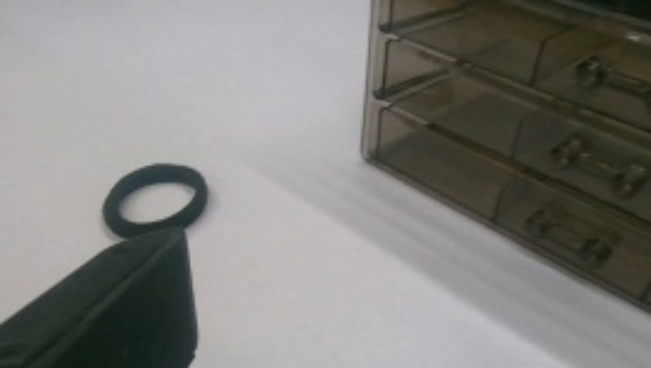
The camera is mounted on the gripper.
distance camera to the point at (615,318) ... 0.195 metres.
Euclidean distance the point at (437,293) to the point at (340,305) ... 0.039 metres.
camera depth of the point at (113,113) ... 0.317 metres.
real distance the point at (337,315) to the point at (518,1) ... 0.135 metres.
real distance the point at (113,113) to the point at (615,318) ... 0.279 metres.
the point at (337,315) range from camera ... 0.195 metres.
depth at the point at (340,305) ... 0.199 metres.
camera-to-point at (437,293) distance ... 0.204 metres.
